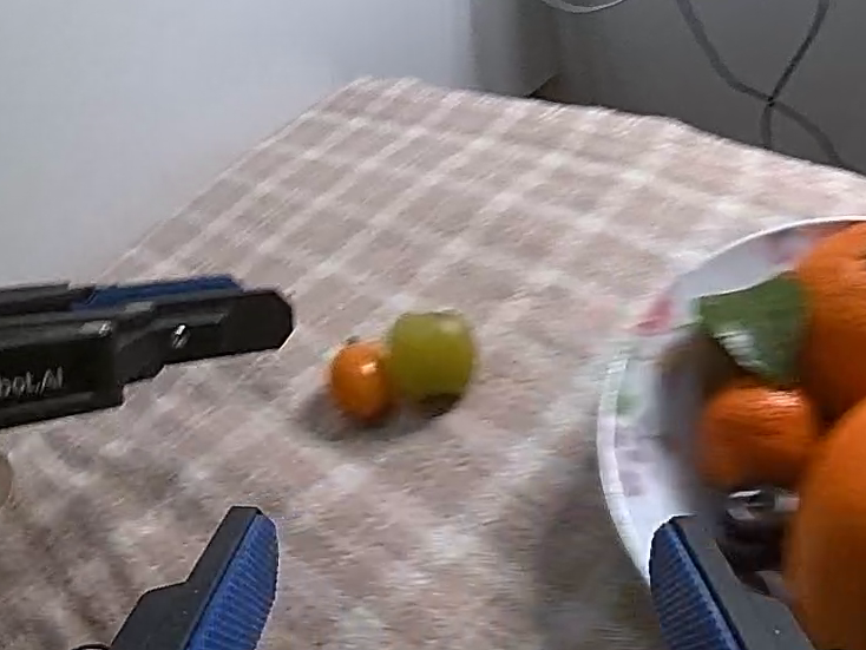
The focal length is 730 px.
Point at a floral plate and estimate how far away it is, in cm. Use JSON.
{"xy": [651, 395], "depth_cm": 20.9}
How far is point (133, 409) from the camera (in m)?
0.296
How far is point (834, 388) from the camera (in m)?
0.174
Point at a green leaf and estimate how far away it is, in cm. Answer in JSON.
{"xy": [756, 326], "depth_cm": 18.8}
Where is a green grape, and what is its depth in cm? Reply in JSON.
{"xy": [428, 347], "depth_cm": 25.5}
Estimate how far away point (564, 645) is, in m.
0.184
